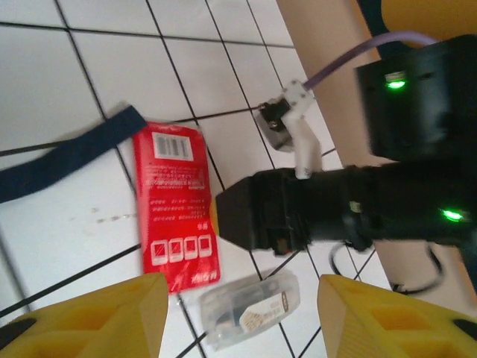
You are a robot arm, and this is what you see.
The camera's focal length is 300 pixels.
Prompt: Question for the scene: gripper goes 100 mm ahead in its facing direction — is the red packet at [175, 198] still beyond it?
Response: Yes.

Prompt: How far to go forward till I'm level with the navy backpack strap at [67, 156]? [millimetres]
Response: About 141 mm, forward only.

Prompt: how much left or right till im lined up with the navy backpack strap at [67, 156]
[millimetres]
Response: Best guess: 134 mm to the left.

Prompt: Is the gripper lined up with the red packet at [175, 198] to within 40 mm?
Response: No.

